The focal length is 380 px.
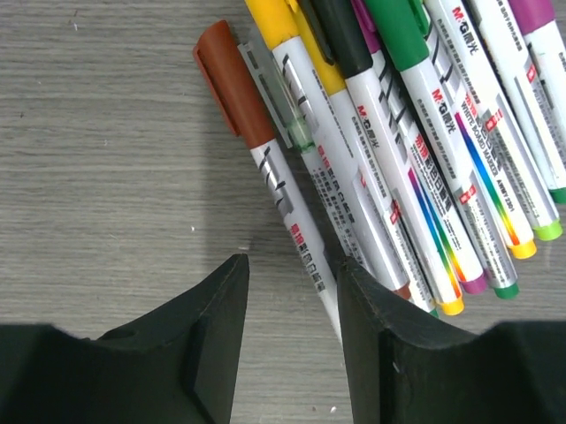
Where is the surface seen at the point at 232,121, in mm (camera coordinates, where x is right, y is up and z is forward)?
(-17, 31, 133)

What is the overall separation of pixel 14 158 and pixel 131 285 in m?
0.067

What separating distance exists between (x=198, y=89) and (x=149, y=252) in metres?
0.069

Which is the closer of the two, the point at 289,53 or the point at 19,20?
the point at 289,53

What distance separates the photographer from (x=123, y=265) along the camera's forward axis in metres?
0.162

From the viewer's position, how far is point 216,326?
0.088 m

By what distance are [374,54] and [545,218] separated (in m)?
0.086

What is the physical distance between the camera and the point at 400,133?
0.413 ft

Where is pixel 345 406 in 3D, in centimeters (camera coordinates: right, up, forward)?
(3.0, -9.2, 17.7)

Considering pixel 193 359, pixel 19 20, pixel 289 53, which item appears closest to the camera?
pixel 193 359

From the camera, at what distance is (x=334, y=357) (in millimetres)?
170

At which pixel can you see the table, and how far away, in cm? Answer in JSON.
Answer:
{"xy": [60, 132], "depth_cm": 14.7}

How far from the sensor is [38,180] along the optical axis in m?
0.153

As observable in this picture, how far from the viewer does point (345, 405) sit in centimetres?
17.7

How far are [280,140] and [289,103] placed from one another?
17 millimetres

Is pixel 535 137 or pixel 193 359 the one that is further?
pixel 535 137

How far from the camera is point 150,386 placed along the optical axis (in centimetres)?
5.4

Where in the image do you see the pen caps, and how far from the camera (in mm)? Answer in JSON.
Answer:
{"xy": [343, 35], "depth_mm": 114}

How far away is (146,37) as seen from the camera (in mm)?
135
